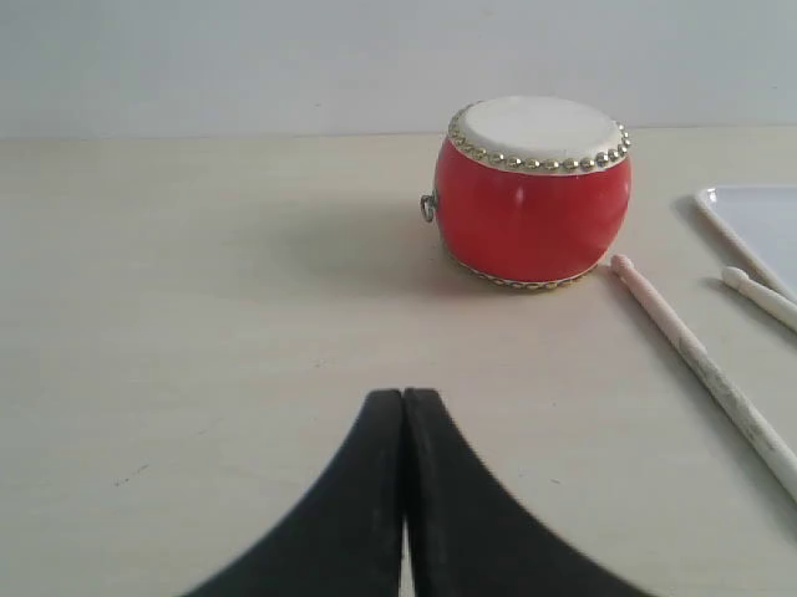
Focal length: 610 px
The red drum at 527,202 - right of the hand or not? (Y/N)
Y
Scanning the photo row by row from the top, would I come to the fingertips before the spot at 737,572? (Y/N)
Y.
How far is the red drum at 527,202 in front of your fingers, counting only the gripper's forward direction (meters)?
0.276 m or so.
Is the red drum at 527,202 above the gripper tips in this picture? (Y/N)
Y.
